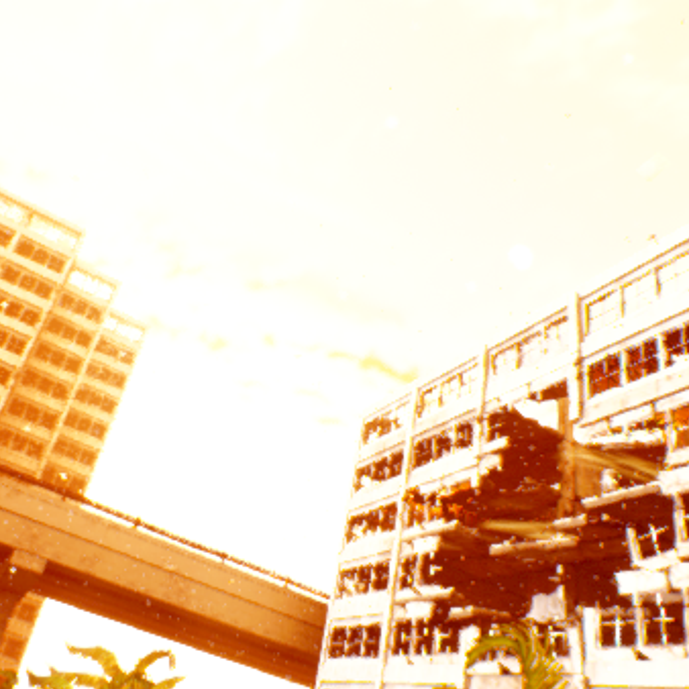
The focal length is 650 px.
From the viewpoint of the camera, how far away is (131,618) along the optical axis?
39.1 m

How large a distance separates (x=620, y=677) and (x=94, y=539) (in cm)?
2282

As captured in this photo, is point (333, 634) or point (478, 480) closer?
point (478, 480)

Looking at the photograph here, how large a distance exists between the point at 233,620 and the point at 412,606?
34.0ft

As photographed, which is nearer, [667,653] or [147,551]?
[667,653]

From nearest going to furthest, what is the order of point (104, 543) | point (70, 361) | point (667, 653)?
point (667, 653), point (104, 543), point (70, 361)

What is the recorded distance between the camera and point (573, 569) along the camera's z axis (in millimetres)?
29776

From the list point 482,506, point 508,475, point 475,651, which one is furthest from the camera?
point 508,475

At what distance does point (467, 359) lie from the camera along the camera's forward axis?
33.8m

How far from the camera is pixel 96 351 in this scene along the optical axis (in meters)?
64.3

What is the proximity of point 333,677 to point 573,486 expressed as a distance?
14.3 m

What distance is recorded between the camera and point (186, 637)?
133 ft

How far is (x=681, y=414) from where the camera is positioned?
81.5 ft

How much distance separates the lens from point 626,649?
20.3 meters

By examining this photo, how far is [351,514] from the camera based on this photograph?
3621cm

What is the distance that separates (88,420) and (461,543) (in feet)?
148

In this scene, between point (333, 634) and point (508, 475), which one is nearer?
point (333, 634)

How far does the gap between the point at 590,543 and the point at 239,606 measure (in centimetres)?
1752

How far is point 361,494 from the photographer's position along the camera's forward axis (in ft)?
119

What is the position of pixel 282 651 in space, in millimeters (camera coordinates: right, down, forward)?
(-3785, 18376, 37703)

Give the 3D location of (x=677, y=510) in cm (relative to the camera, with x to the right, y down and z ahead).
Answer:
(966, 508, 2138)

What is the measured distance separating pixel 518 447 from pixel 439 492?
4.59 meters

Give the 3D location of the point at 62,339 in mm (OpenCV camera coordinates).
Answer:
(-26446, -446, 57443)
